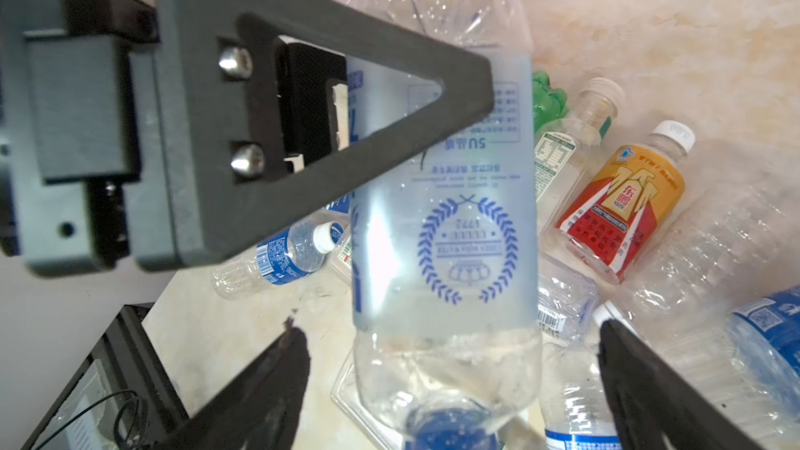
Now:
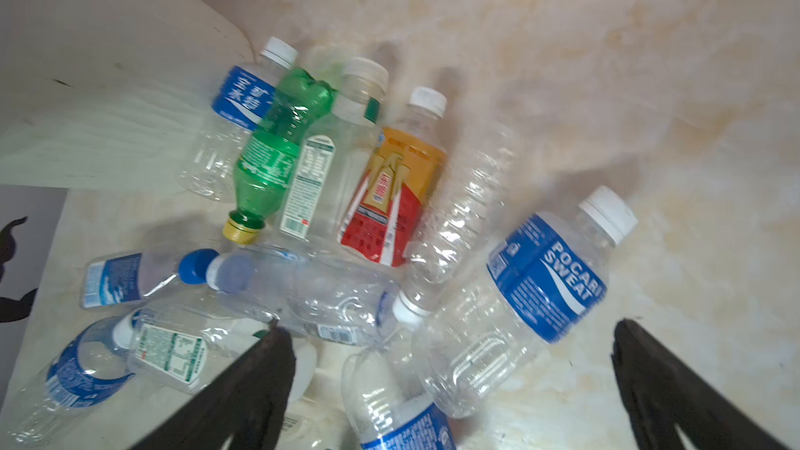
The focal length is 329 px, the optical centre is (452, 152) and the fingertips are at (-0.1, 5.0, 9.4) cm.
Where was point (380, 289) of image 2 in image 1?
[589, 291]
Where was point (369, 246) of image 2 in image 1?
[601, 245]
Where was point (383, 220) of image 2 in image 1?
[623, 227]
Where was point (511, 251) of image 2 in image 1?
[786, 309]
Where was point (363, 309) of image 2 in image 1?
[573, 303]
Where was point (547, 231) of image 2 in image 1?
out of view
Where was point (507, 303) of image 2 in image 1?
[783, 361]
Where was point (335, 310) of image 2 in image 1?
[546, 293]
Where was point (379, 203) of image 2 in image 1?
[620, 210]
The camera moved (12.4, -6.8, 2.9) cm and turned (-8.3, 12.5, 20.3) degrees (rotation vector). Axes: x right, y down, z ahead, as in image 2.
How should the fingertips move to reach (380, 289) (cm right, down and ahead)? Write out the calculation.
Match in image 1: (589, 291)
Lens distortion: small
Without the rotation = (589, 291) rotated by (8.3, -12.5, -20.3) degrees = (535, 193)
Shift in x = 535 - 380 = 155 px
Pixels from centre = 535 - 452 = 83 px
Depth = (focal length * move right - pixels from centre * move ahead) / shift = (329 * 12.4 - 83 * 2.9) / 155 = (4079.6 - 240.7) / 155 = 3838.9 / 155 = 24.8 cm
Right of the camera ~ -5.4 cm
Down from the camera ~ 9.7 cm
From the fingertips = (right, down, depth) - fingertips = (-5.4, 9.7, 24.8) - (-0.1, 5.0, 9.4) = (-5.3, 4.7, 15.4) cm
Between the fingers? no
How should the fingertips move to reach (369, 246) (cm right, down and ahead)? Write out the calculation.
Match in image 1: (601, 245)
Lens distortion: small
Without the rotation = (601, 245) rotated by (8.3, -12.5, -20.3) degrees = (533, 151)
Shift in x = 533 - 369 = 164 px
Pixels from centre = 533 - 452 = 81 px
Depth = (focal length * move right - pixels from centre * move ahead) / shift = (329 * 12.4 - 81 * 2.9) / 164 = (4079.6 - 234.9) / 164 = 3844.7 / 164 = 23.4 cm
Right of the camera ~ -5.9 cm
Down from the camera ~ 6.3 cm
From the fingertips = (right, down, depth) - fingertips = (-5.9, 6.3, 23.4) - (-0.1, 5.0, 9.4) = (-5.8, 1.3, 14.0) cm
Between the fingers? no
